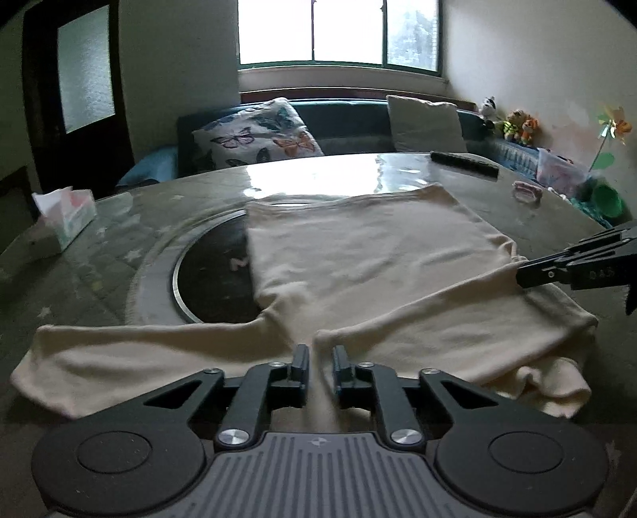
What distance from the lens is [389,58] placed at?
2.23 m

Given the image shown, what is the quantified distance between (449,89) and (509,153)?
1176 millimetres

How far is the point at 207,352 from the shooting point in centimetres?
19.3

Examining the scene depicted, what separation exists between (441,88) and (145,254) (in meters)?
3.19

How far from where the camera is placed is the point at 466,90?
7.089 feet

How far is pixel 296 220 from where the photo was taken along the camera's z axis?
0.35 m

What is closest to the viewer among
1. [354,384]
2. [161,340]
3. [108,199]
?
[354,384]

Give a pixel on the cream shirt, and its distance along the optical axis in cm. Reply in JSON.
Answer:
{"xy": [358, 255], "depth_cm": 28.8}

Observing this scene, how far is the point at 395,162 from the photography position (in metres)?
0.56

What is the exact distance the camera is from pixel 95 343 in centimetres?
18.9

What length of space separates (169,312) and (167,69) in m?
1.93

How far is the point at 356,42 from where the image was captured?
207.8 centimetres

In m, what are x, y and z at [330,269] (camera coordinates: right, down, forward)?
(0.008, -0.010, 0.270)

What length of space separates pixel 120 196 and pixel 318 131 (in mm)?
1512

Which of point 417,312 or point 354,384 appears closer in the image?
point 354,384

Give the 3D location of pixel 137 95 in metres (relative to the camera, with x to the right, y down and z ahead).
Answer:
(-1.173, -1.188, 1.351)

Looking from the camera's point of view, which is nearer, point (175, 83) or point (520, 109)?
point (175, 83)

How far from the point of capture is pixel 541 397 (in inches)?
5.58
